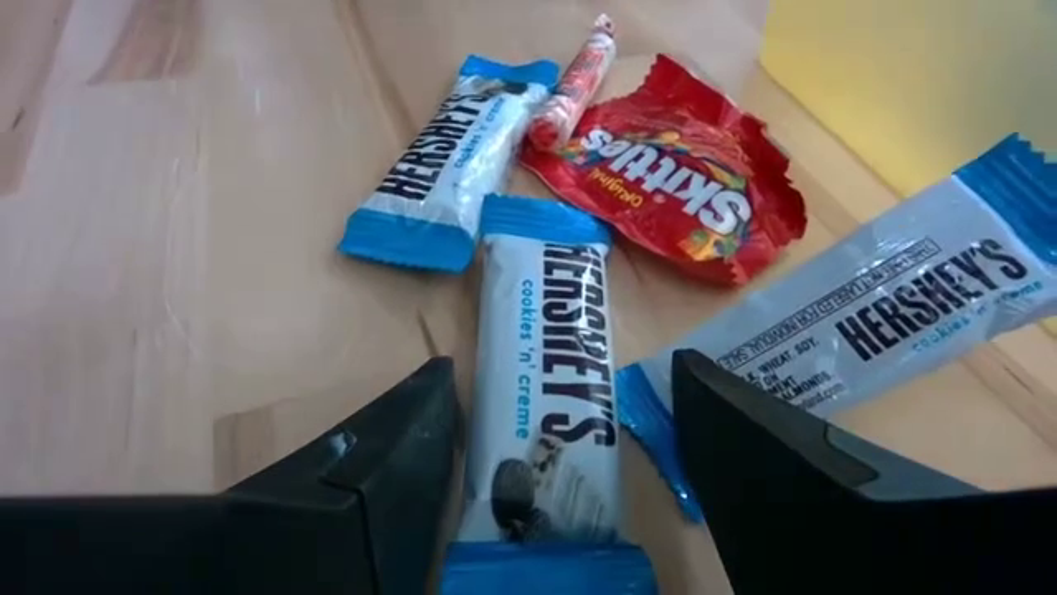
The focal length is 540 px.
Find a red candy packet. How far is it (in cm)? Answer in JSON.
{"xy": [669, 164], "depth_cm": 15.1}
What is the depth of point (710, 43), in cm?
22.1
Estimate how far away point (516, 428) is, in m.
0.097
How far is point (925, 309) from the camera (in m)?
0.096
